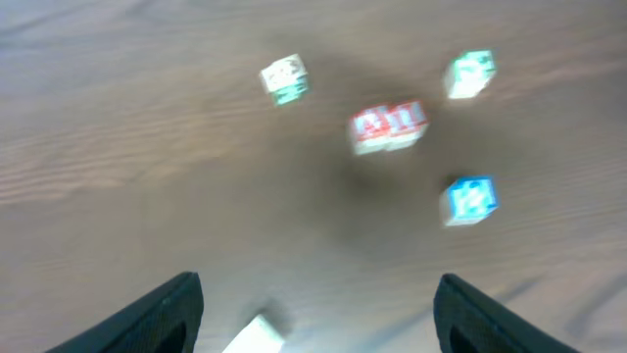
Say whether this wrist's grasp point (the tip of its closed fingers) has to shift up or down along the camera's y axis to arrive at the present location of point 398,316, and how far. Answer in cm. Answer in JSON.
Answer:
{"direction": "down", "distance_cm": 8.6}

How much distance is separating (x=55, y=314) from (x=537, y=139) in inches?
19.61

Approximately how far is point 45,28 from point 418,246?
55.2 centimetres

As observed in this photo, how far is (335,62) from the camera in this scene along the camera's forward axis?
370mm

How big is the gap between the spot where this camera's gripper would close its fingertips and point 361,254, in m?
0.206

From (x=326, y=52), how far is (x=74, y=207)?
325mm

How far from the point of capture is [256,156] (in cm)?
33.7

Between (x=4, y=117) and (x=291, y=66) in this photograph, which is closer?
(x=291, y=66)

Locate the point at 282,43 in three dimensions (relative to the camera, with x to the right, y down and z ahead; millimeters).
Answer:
(-41, -162, 386)

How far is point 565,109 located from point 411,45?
0.175 m

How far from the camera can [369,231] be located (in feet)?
0.984

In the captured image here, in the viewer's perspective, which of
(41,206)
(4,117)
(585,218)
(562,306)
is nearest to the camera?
(562,306)

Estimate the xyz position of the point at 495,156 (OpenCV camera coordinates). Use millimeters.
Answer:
(179, -21, 316)

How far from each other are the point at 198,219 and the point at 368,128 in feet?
0.623

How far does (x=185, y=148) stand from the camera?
1.139 ft

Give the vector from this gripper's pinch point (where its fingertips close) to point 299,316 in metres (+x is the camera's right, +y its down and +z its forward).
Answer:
(-0.014, 0.089, 0.185)

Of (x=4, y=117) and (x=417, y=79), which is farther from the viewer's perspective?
(x=4, y=117)

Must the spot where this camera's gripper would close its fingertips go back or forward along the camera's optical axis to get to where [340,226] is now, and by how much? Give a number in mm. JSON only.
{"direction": "forward", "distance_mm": 209}

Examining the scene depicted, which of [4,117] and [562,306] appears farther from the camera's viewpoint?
[4,117]

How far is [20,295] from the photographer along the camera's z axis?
305 mm

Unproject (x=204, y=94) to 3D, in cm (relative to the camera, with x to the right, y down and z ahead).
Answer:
(-13.0, -9.6, 36.9)

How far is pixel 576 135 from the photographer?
12.44 inches

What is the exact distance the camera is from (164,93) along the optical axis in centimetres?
37.5

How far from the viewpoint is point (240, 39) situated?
39.4 centimetres

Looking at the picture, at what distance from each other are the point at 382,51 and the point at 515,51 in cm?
14.9

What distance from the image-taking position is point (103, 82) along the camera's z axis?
0.389 meters

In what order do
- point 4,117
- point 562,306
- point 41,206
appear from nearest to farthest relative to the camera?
point 562,306 < point 41,206 < point 4,117
